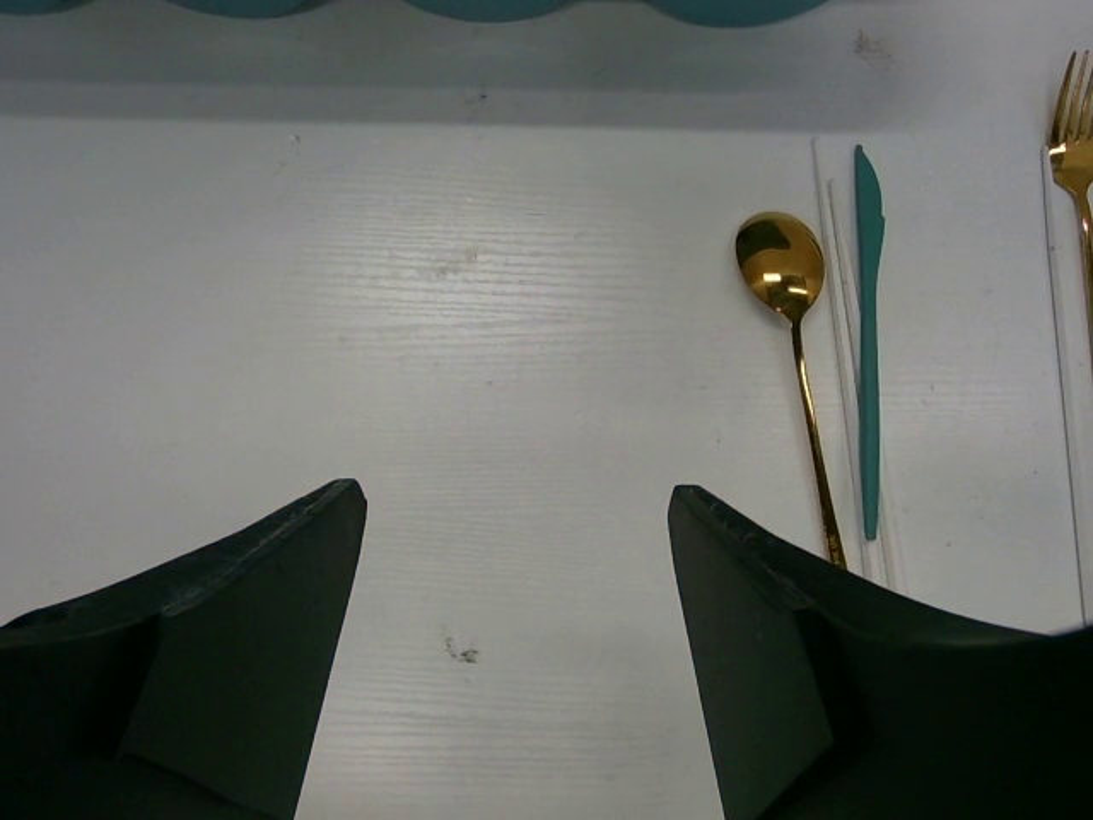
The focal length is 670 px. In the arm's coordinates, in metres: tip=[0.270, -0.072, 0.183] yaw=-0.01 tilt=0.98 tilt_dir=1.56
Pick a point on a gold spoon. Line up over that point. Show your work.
Gold spoon: pixel (779, 255)
Where the gripper would land: (529, 490)
Error right in the image ~ 0.117 m
Error up in the image ~ 0.110 m
Image right, in the arm's axes = (cos(yaw), sin(yaw)) = (cos(-0.01), sin(-0.01)) = (1.000, -0.010)
Image up, in the arm's axes = (-sin(yaw), cos(yaw)) = (0.010, 1.000)
Move = error right * image right + error up * image up = 0.117 * (1.000, -0.010) + 0.110 * (0.010, 1.000) = (0.118, 0.109) m
Goal = tip + move = (0.270, -0.072) + (0.118, 0.109) = (0.388, 0.037) m
Length of the move = sqrt(0.118**2 + 0.109**2) = 0.161 m
Already lined up (within 0.02 m)? 0.161 >= 0.02, so no
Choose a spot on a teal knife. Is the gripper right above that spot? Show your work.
Teal knife: pixel (866, 187)
Where the gripper would land: (529, 490)
Error right in the image ~ 0.163 m
Error up in the image ~ 0.147 m
Image right, in the arm's axes = (cos(yaw), sin(yaw)) = (cos(-0.01), sin(-0.01)) = (1.000, -0.010)
Image up, in the arm's axes = (-sin(yaw), cos(yaw)) = (0.010, 1.000)
Move = error right * image right + error up * image up = 0.163 * (1.000, -0.010) + 0.147 * (0.010, 1.000) = (0.164, 0.145) m
Goal = tip + move = (0.270, -0.072) + (0.164, 0.145) = (0.434, 0.073) m
Length of the move = sqrt(0.164**2 + 0.145**2) = 0.219 m
Lined up (within 0.02 m)? 0.219 >= 0.02, so no
